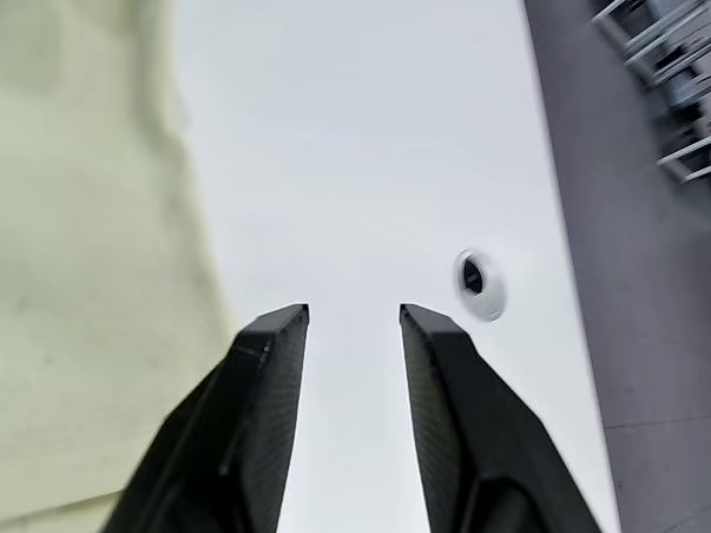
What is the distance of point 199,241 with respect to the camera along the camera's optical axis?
175mm

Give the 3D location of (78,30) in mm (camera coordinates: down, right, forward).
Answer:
(-112, -132, 177)

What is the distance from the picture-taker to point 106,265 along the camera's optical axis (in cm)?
15.1

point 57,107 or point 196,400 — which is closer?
point 196,400

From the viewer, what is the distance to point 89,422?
131 mm

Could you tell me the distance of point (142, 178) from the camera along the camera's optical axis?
0.169 metres

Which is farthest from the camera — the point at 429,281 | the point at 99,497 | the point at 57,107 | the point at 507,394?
the point at 429,281

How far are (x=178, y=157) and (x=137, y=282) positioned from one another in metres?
0.067

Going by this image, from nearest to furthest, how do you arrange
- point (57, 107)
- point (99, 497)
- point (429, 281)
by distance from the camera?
point (99, 497) < point (57, 107) < point (429, 281)

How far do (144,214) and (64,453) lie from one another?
0.100 metres

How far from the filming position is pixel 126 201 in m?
0.163

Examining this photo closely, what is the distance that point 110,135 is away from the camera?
0.169 metres

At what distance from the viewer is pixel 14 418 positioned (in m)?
0.120

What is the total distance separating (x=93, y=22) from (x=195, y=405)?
21.1 cm

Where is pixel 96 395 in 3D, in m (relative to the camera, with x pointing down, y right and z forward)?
(0.049, -0.099, 0.135)

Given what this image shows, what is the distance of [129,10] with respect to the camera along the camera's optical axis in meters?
0.193

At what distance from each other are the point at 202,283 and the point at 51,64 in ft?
0.386

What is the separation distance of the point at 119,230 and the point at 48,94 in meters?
0.067

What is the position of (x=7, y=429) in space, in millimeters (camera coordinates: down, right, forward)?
(56, -119, 118)

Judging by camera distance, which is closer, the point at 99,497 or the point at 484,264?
the point at 99,497

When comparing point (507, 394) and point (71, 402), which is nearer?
point (507, 394)

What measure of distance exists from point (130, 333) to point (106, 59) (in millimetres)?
134

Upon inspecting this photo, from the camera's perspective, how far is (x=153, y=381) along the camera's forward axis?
0.146 meters
